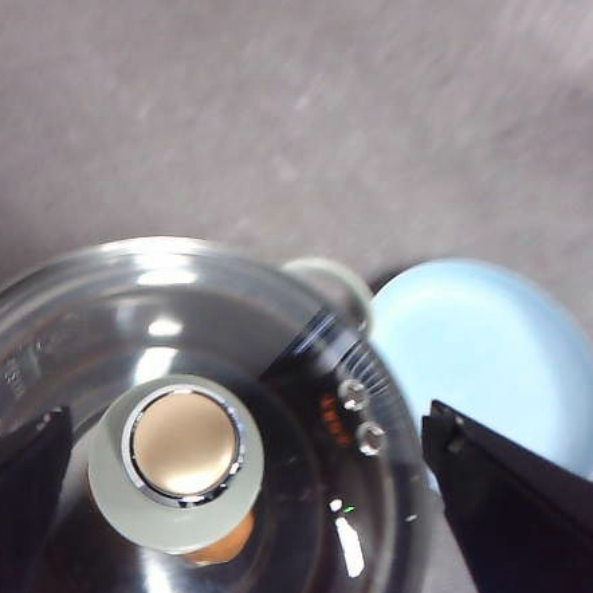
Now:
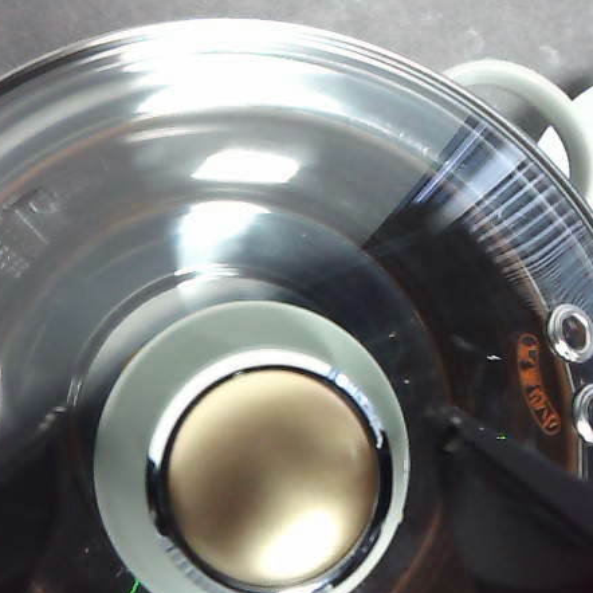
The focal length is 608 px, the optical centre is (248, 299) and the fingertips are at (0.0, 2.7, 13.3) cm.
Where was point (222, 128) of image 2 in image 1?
[159, 295]
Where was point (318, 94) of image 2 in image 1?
[219, 281]
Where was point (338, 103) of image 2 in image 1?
[233, 287]
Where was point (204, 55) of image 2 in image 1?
[149, 258]
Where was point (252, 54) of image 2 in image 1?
[176, 257]
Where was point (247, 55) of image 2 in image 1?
[173, 257]
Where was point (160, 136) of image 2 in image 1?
[119, 302]
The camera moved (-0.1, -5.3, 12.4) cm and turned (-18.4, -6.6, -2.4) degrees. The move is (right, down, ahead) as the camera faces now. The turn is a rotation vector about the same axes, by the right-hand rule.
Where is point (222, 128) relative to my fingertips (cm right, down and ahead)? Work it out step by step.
Same point in image 1: (159, 295)
Lens distortion: small
Corrected for the turn = (159, 295) rotated by (18.4, 6.6, 2.4) degrees = (232, 91)
Parallax in y = 91 - 128 = -37 px
Pixels from centre = 91 - 299 = -208 px
Depth = (focal length * move down - pixels from centre * move ahead) / parallax = (608 * (-5.3) - (-208) * 12.4) / (-37) = (-3222.4 - (-2579.2)) / (-37) = -643.2 / (-37) = 17.4 cm
Right of the camera = (x - centre x) * depth / focal length = (222 - 248) * 17.4 / 608 = -0.7 cm
Down from the camera = (y - centre y) * depth / focal length = (128 - 299) * 17.4 / 608 = -4.9 cm
Offset = (right, down, depth) - fingertips = (-0.7, -4.9, 17.4) - (0.0, 2.7, 13.3) = (-0.7, -7.6, 4.1) cm
Would the fingertips close on that exact spot? no
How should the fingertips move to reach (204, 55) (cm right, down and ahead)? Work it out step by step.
Same point in image 1: (149, 258)
Lens distortion: small, but there's too little parallax to triangulate reliably
Depth by eye ~ 15.8 cm
Right of the camera = (x - centre x) * depth / focal length = (204 - 248) * 15.8 / 608 = -1.1 cm
Down from the camera = (y - centre y) * depth / focal length = (55 - 299) * 15.8 / 608 = -6.3 cm
Offset = (right, down, depth) - fingertips = (-1.1, -6.3, 15.8) - (0.0, 2.7, 13.3) = (-1.1, -9.0, 2.5) cm
Would the fingertips close on that exact spot? no
